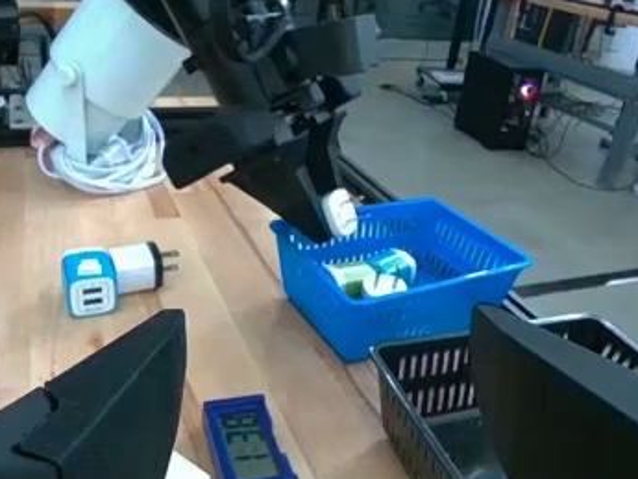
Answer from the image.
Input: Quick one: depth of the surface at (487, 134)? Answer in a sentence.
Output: I'd estimate 3.64 meters.
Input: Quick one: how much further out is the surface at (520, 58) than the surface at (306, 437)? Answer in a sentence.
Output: The surface at (520, 58) sits 3.19 meters further back.
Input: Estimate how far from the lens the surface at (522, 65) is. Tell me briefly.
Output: Approximately 3.45 meters.
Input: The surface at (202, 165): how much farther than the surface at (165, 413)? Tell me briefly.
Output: 0.24 meters, approximately.
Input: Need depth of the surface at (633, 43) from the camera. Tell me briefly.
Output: Looks like 3.41 meters.
